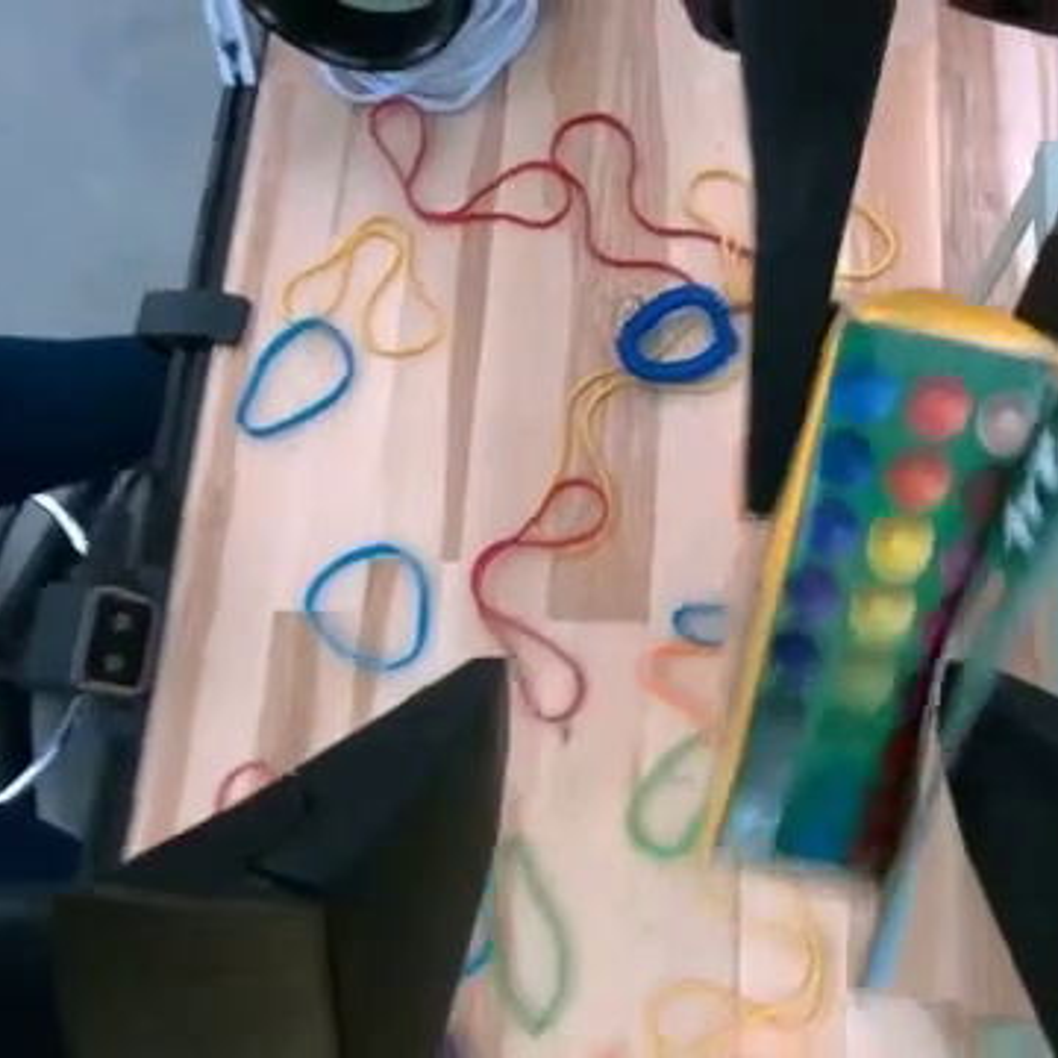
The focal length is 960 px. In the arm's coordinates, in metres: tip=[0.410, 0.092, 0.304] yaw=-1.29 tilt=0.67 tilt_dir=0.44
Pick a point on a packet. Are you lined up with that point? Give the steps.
Packet: pixel (886, 559)
Going straight down, the gripper lands at: (733, 705)
Offset right in the image ≈ 0.018 m
Offset up in the image ≈ 0.016 m
Image right, in the arm's axes = (cos(yaw), sin(yaw)) = (cos(-1.29), sin(-1.29)) = (0.277, -0.961)
Image up, in the arm's axes = (-sin(yaw), cos(yaw)) = (0.961, 0.277)
Move = offset right · image right + offset up · image up = 0.018 · (0.277, -0.961) + 0.016 · (0.961, 0.277) = (0.020, -0.013) m
Target = tip + move = (0.410, 0.092) + (0.020, -0.013) = (0.430, 0.079) m
Distance to move = √(0.020² + (-0.013)²) = 0.024 m
Lined up (within 0.02 m)? 0.024 ≥ 0.02, so no
